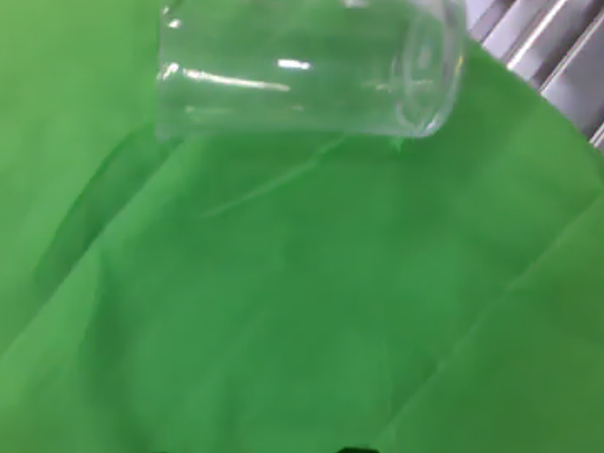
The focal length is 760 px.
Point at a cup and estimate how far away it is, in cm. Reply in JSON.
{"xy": [310, 46], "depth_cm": 36.0}
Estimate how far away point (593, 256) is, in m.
0.386
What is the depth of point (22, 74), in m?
0.353
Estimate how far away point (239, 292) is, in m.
0.375
